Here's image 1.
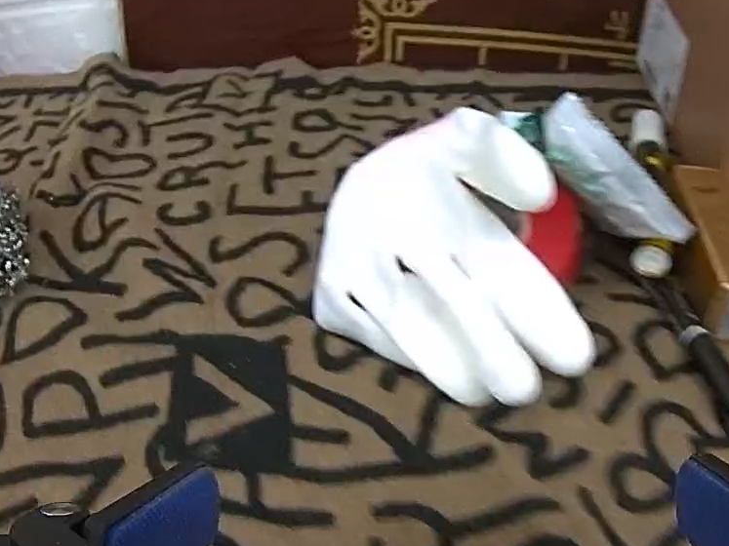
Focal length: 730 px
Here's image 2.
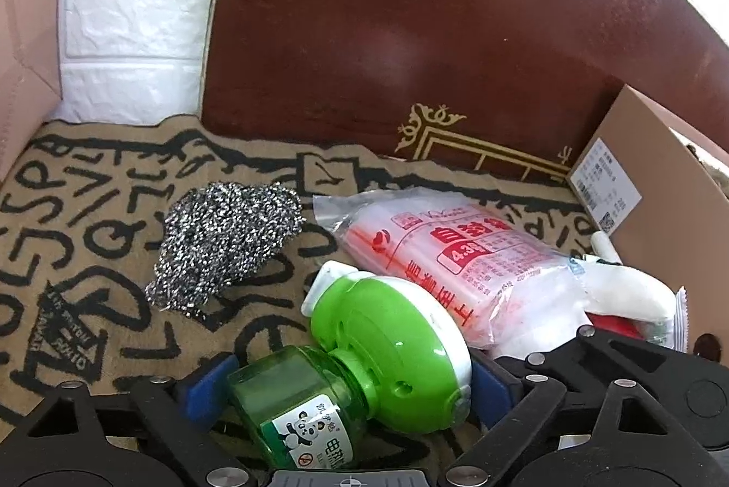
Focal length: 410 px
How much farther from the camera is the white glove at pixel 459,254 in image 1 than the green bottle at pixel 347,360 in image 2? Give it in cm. 13
